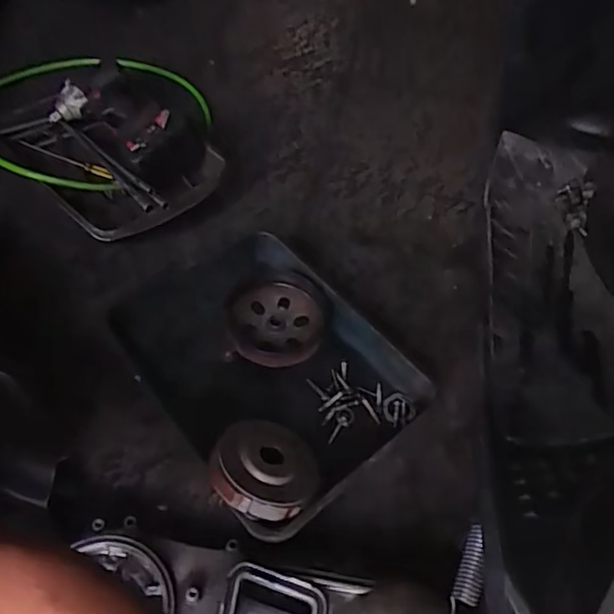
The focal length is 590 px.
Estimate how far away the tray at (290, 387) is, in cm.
71.6
